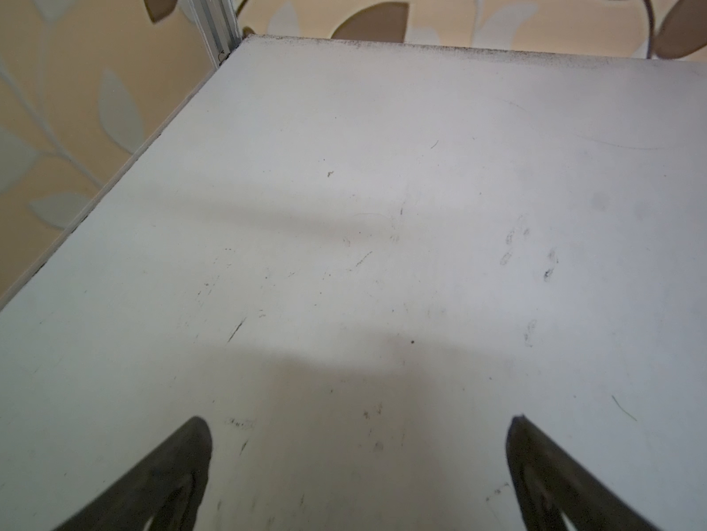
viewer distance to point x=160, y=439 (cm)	14.0
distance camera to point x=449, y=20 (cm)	34.1
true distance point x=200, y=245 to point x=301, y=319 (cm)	9.0
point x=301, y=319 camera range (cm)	16.8
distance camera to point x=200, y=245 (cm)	20.0
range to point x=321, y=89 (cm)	29.9
